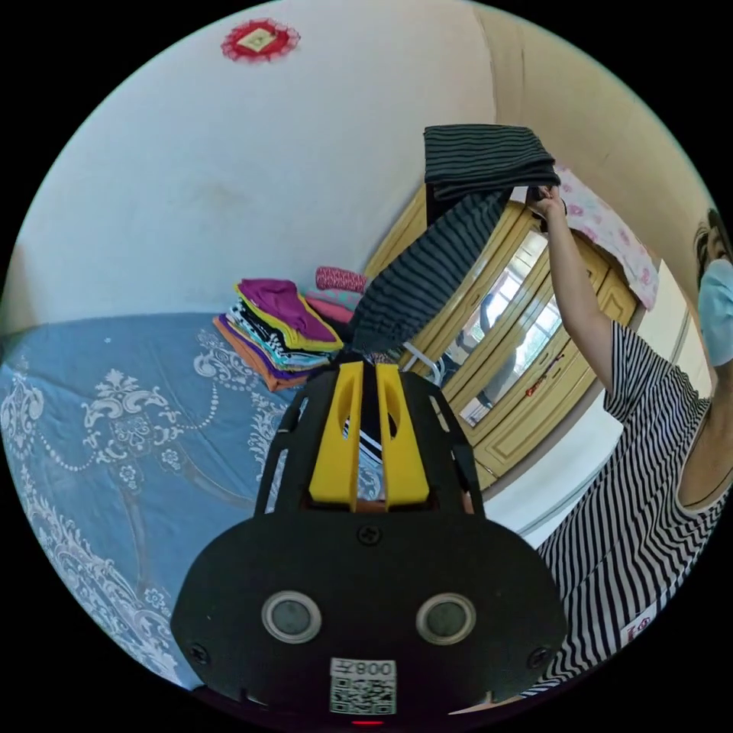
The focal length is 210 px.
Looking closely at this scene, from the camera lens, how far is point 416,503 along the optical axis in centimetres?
6.1

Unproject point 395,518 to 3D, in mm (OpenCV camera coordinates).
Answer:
(8, 40, 51)

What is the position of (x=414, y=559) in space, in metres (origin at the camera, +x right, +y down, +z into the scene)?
(0.012, 0.048, 0.041)

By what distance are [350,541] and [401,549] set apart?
1.3cm

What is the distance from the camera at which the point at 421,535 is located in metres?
0.05

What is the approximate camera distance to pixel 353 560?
0.136ft

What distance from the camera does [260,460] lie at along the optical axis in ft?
1.97

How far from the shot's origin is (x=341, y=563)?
0.04 metres

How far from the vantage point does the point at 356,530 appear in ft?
0.16

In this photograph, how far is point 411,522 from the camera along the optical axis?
4.9cm

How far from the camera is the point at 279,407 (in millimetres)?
835

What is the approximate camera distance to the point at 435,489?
2.44 inches

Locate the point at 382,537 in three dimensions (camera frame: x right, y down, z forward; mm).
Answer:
(4, 43, 46)
